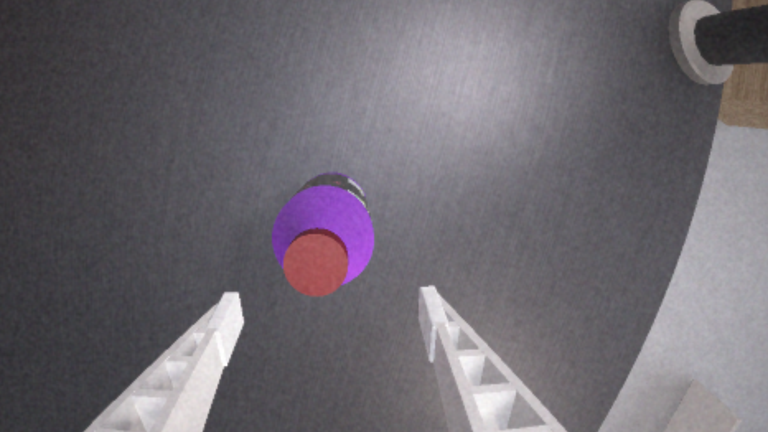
the point at 18,111 forward offset from fingertips along the gripper's axis ... 23.1 cm
the point at 7,88 sideways distance from gripper ... 34.4 cm left
the bottle near 320,248 lateral displacement relative to the gripper ... 0.6 cm left
Image vertical correction to aim the jaws at the point at 18,111 ... up
gripper move toward the point at 74,376 ... 31.1 cm left, then 20.9 cm down, then 19.3 cm forward
fingers to the bottle near 320,248 forward along the approach axis ... 5.3 cm
